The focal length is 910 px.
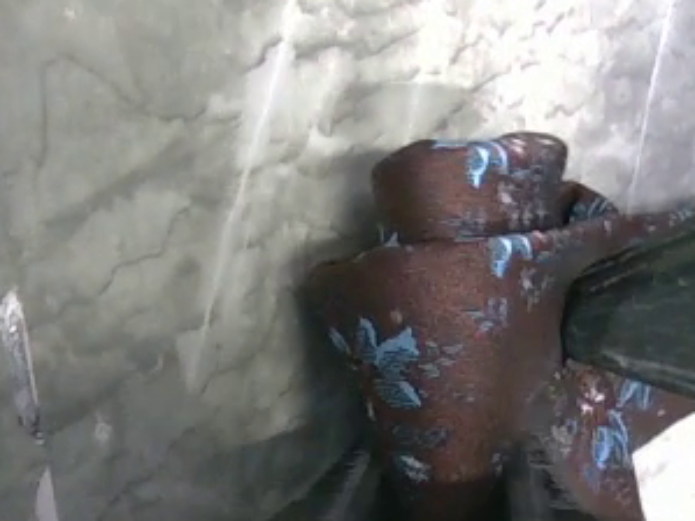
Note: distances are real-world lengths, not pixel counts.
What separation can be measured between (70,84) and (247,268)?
0.034m

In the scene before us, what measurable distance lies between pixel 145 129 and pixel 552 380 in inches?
2.89

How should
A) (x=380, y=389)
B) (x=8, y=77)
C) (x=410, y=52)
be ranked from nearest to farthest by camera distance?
(x=8, y=77), (x=380, y=389), (x=410, y=52)

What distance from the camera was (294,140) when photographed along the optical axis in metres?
0.136

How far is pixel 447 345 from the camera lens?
0.411 ft

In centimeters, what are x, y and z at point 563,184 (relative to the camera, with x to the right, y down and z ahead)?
(3.9, -1.4, 16.3)

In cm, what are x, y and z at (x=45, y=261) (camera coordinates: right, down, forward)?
(-3.5, 0.0, 11.3)

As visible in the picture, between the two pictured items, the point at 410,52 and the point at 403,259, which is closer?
the point at 403,259

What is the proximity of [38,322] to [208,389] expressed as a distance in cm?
2.6

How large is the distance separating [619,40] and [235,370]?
115 mm

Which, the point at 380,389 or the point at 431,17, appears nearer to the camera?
the point at 380,389

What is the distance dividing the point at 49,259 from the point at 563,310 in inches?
3.25

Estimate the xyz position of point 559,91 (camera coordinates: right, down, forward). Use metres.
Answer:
(0.042, -0.033, 0.180)

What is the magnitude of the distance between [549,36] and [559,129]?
18 mm

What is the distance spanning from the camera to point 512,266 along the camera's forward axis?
132 millimetres

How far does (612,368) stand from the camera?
0.159m

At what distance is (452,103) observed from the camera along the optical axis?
0.521ft

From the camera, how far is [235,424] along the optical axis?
0.134 meters

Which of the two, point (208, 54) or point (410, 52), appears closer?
point (208, 54)

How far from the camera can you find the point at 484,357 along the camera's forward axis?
128 millimetres

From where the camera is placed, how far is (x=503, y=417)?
5.10 inches

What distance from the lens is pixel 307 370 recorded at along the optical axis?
0.142 meters

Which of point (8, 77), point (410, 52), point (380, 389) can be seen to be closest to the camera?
point (8, 77)
